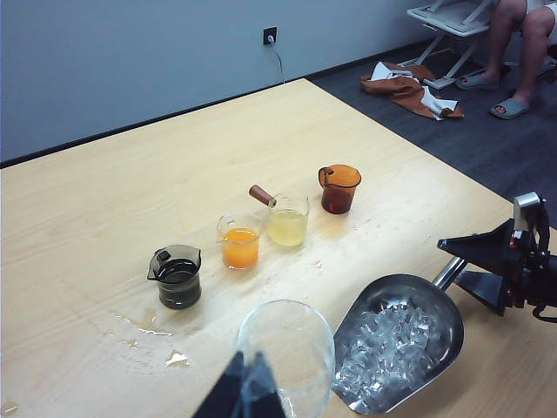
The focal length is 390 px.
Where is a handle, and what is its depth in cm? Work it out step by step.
Pixel: (256, 192)
Endpoints: (250, 187), (274, 205)
Span in pixels = √((274 - 250)² + (205 - 187)²) = 30 px
True span ≈ 4.8 cm
Distance = focal length · true span / span in pixels = 390 · 4.8 / 30 = 62.4 cm
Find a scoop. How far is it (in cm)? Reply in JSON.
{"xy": [376, 395], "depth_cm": 41.5}
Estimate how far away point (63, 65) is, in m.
1.634
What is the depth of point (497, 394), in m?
0.451
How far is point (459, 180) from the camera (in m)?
0.739
